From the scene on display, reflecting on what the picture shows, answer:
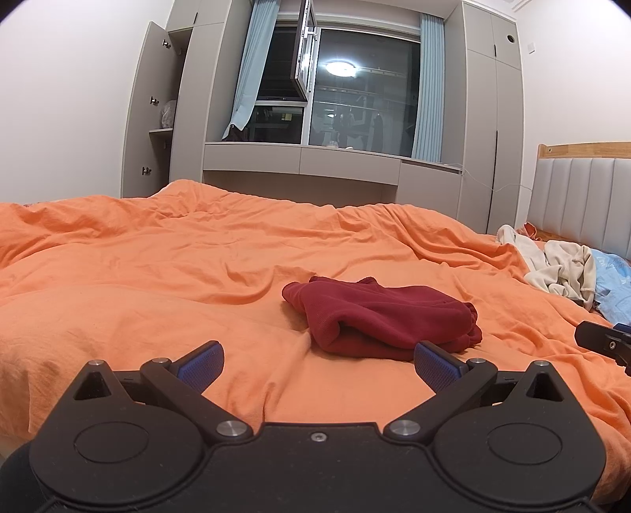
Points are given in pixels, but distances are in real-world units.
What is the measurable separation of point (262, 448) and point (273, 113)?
290.4 cm

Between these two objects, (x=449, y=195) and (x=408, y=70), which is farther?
(x=408, y=70)

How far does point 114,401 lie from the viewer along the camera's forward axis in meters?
0.060

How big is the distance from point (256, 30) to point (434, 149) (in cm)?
194.4

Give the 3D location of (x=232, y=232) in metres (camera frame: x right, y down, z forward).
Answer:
(-0.323, -0.147, 1.048)

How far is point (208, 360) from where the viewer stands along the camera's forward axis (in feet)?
0.408

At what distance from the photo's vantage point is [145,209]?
3.057 ft

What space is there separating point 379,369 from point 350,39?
3164 mm

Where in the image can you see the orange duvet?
(158, 284)

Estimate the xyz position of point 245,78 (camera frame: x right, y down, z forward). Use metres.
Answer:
(-0.641, -1.651, 2.060)

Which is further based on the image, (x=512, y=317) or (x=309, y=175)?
(x=309, y=175)

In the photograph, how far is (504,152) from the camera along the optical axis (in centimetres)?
181.3

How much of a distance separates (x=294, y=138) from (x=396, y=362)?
2.643 m

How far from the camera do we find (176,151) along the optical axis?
6.101ft

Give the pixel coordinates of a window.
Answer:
[355, 103]

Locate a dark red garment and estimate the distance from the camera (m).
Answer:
[383, 316], 0.307 m

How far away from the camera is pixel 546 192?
127.5 centimetres

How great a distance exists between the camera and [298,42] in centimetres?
172.5

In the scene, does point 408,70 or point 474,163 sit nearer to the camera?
point 474,163

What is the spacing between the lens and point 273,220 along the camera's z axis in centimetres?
113.2
